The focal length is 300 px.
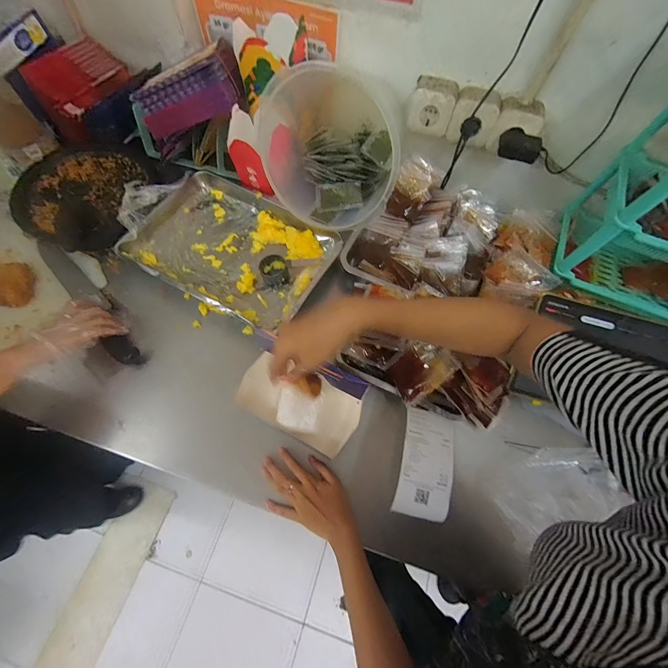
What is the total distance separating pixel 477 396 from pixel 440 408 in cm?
6.2

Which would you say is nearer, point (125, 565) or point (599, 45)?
point (599, 45)

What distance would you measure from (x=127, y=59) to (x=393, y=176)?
2.361ft

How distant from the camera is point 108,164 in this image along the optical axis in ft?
2.26

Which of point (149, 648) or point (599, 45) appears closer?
point (599, 45)

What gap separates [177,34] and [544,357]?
0.90 metres

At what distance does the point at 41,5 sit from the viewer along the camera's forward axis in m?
0.68

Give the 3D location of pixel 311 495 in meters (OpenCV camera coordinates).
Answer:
(-0.034, 0.240, 0.447)

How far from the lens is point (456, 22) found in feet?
1.71

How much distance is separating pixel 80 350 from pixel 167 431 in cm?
19.2

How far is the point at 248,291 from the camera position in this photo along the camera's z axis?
1.984 feet

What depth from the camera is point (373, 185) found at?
64.6 cm

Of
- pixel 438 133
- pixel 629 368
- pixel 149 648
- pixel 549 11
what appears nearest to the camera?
pixel 629 368

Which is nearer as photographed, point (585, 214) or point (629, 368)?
point (629, 368)

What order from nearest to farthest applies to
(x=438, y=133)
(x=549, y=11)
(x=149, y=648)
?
1. (x=549, y=11)
2. (x=438, y=133)
3. (x=149, y=648)

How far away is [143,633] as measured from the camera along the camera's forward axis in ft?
3.54

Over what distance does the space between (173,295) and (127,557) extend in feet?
3.83

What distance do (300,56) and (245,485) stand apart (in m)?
0.80

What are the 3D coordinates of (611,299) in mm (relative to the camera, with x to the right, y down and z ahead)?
(554, -69, 599)

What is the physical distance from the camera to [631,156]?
0.53 meters

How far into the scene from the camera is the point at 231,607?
1124 millimetres

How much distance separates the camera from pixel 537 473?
47.7 cm

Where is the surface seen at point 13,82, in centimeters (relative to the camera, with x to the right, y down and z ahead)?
(-67.3, -52.9, 63.0)
